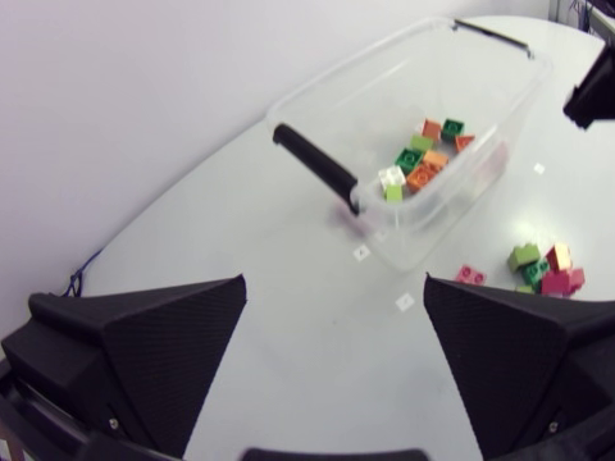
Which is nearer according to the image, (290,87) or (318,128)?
(318,128)

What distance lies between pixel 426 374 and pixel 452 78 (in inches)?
15.24

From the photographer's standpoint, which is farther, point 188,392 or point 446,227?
point 446,227

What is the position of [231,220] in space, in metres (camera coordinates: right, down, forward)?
(-0.125, -0.014, 0.463)

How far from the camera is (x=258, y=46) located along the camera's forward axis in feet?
1.543

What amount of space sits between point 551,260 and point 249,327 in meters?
0.383

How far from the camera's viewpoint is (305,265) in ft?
1.245

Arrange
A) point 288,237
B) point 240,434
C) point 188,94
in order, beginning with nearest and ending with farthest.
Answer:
point 240,434 < point 288,237 < point 188,94

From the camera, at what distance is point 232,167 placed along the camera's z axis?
53.1 cm

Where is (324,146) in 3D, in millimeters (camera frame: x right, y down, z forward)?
(19, -97, 327)

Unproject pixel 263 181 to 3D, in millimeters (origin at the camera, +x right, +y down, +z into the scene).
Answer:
(-76, -83, 484)

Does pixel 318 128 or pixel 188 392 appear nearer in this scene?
pixel 188 392

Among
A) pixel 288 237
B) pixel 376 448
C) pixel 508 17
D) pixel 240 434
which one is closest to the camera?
pixel 376 448

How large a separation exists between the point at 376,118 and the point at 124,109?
43.8 centimetres

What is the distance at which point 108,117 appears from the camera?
0.410 meters

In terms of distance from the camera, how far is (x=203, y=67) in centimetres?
44.8

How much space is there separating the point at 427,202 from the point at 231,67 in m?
0.475

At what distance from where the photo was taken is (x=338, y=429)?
0.265 metres

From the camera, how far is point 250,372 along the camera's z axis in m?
0.331

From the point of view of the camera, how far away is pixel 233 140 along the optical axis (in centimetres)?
58.3

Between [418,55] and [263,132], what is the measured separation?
0.338 metres

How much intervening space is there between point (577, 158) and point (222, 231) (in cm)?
59.3

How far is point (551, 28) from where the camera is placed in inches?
18.06
